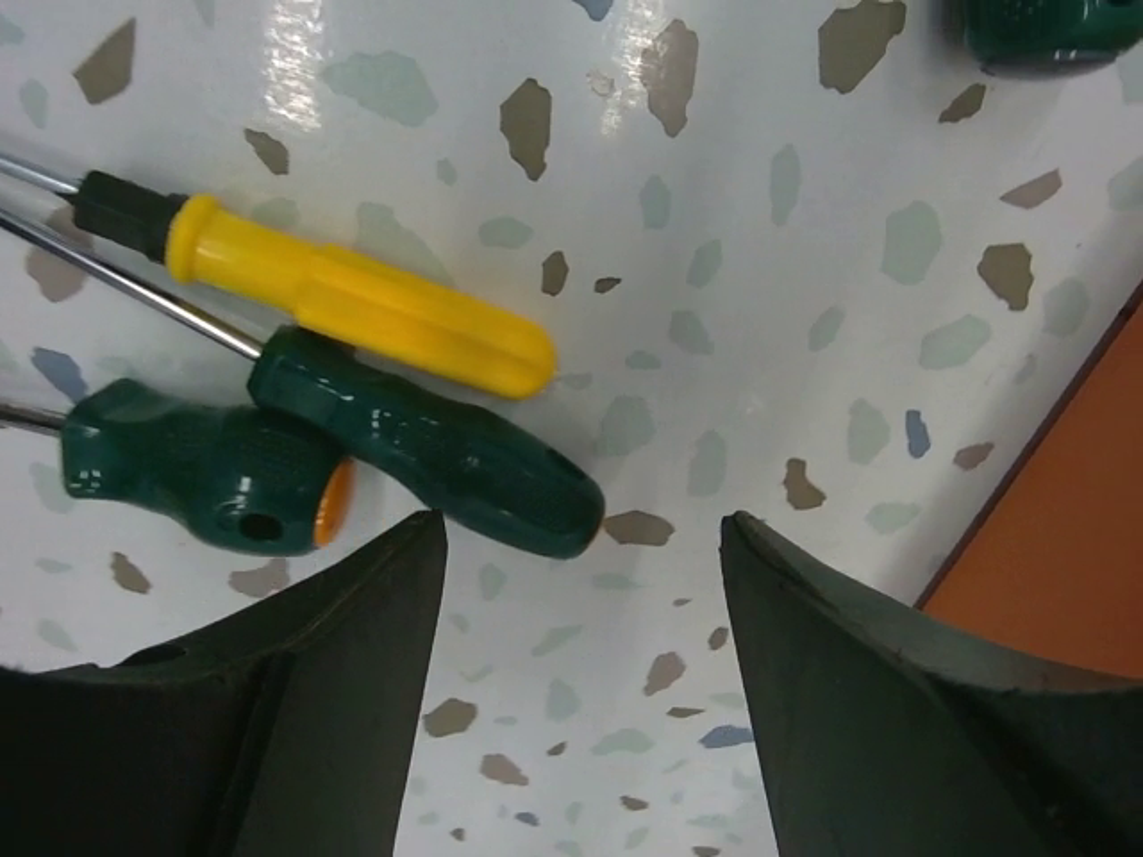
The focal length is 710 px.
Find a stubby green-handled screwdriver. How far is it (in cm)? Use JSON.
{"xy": [259, 482], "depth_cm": 14.9}
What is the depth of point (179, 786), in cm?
5.7
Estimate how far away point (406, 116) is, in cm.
14.3
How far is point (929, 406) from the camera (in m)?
0.188
